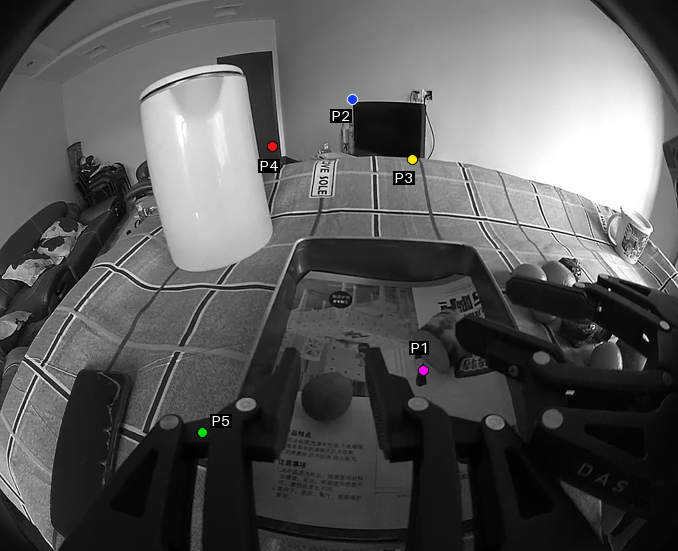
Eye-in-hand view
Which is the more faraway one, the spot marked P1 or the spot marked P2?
spot marked P2
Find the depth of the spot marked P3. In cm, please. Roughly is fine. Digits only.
38
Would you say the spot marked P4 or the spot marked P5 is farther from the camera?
spot marked P4
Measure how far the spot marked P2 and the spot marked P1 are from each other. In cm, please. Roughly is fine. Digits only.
257
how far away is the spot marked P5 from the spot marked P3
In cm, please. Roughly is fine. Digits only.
45
